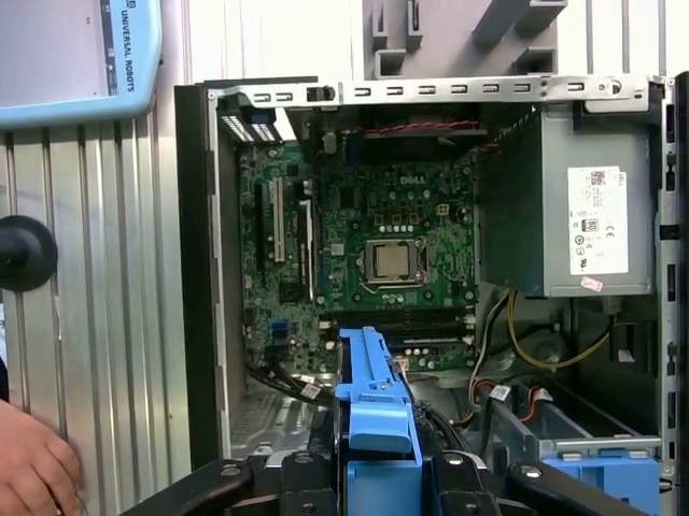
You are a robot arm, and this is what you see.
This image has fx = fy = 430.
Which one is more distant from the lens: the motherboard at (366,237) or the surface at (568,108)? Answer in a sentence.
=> Of the motherboard at (366,237) and the surface at (568,108), the more distant from the viewpoint is the motherboard at (366,237).
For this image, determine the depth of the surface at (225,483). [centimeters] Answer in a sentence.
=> Looking through the camera, the surface at (225,483) is about 9.7 centimeters away.
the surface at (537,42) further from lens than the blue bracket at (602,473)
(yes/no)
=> Yes
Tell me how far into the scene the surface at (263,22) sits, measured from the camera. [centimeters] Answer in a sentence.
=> In this image, the depth of the surface at (263,22) is roughly 45.4 centimeters.
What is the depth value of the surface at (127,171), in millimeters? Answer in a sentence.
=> The surface at (127,171) has a depth from the camera of 461 millimeters.
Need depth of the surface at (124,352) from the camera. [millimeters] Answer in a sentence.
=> The surface at (124,352) lies at roughly 469 millimeters from the camera.
